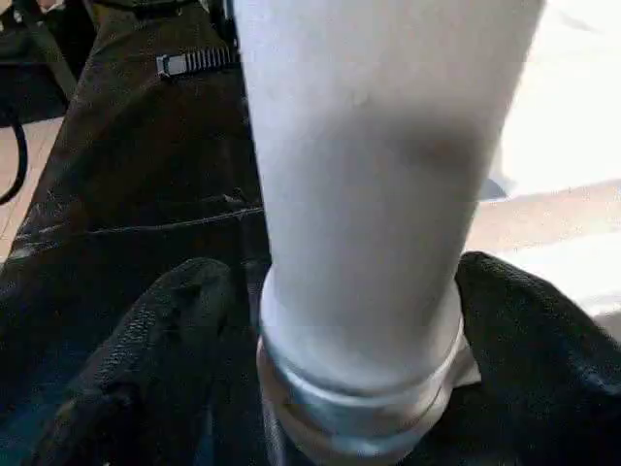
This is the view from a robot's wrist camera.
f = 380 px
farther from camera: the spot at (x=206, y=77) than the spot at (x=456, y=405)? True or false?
True.

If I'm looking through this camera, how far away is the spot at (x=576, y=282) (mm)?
165

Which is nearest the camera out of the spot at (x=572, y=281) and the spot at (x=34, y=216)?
spot at (x=572, y=281)

